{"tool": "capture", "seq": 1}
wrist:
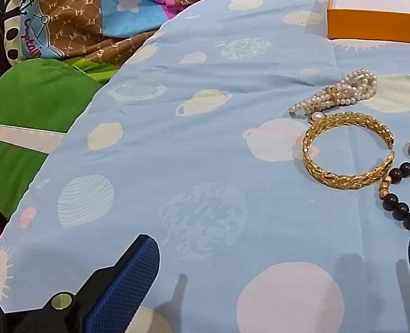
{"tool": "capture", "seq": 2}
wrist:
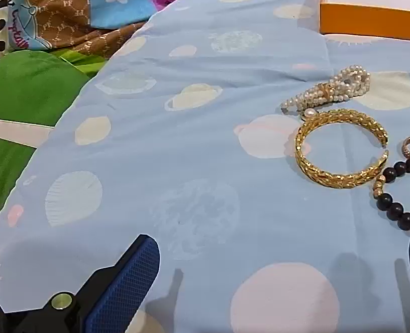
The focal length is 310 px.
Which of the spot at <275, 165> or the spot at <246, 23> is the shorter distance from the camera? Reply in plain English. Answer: I'd say the spot at <275, 165>.
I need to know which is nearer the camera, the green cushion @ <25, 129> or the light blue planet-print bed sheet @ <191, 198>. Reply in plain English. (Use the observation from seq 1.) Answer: the light blue planet-print bed sheet
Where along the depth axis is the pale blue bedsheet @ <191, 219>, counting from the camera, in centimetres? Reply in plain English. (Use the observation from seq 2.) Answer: 16.6 cm, roughly.
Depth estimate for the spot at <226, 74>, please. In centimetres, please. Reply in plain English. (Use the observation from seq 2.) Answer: That's 25.3 cm.
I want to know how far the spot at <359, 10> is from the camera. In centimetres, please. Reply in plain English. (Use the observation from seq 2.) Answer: The camera is 23.6 cm from the spot at <359, 10>.
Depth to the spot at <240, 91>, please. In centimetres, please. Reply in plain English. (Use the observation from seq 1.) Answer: The depth is 24.6 cm.
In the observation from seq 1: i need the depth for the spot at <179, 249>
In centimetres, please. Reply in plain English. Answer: I'd estimate 16.1 cm.
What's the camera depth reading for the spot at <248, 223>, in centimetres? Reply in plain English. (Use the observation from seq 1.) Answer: About 15.9 cm from the camera.
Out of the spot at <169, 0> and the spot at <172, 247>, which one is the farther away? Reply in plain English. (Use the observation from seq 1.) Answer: I'd go with the spot at <169, 0>.
